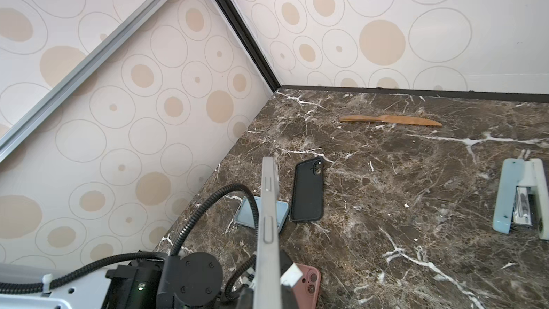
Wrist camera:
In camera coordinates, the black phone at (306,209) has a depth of 499 mm.
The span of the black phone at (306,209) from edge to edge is 71 mm.
